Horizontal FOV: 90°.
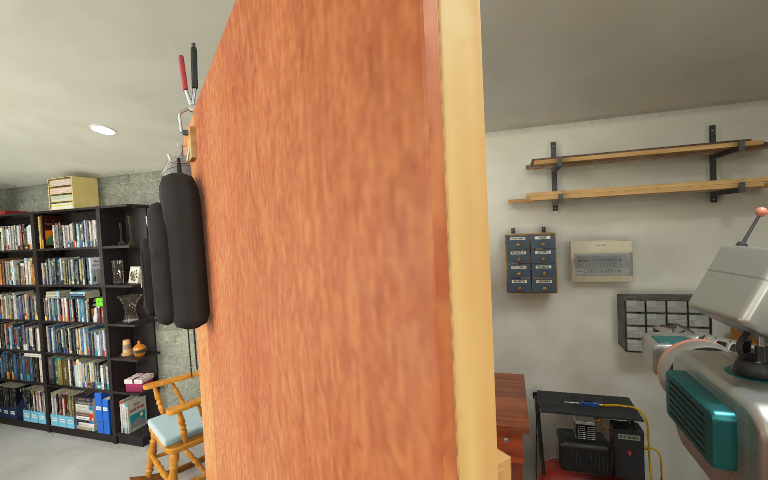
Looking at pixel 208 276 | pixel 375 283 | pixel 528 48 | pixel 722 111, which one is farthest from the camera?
pixel 722 111

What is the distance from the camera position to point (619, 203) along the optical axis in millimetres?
2269

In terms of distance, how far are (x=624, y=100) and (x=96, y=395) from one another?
4.488 m

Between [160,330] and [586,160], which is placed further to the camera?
[160,330]

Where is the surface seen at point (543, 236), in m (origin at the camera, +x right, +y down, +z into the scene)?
(0.922, -0.020, 2.231)

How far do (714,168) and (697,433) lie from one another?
74.62 inches

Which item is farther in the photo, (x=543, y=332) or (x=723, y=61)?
(x=543, y=332)

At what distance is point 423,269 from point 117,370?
3.969m

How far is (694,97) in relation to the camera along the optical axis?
6.658 ft

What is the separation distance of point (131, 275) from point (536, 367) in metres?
3.266

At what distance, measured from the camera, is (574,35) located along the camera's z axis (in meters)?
1.590

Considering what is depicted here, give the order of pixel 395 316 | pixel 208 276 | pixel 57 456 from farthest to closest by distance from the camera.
pixel 57 456 → pixel 208 276 → pixel 395 316

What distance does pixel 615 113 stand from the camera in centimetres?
220.9

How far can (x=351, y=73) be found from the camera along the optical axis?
0.332 m

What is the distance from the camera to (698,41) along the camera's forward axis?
1.611m

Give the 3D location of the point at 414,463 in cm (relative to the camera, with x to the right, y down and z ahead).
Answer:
(2.3, 16.5, 28.6)

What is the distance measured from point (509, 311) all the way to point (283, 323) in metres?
2.190

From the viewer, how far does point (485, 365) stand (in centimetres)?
28.0

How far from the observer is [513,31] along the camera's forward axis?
1574mm

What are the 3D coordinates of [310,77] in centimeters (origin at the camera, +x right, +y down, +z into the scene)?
(-7.8, -17.3, 41.0)

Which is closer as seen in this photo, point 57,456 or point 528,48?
point 528,48

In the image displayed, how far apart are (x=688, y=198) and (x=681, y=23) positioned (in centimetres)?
104.7

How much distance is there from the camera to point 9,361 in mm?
3692
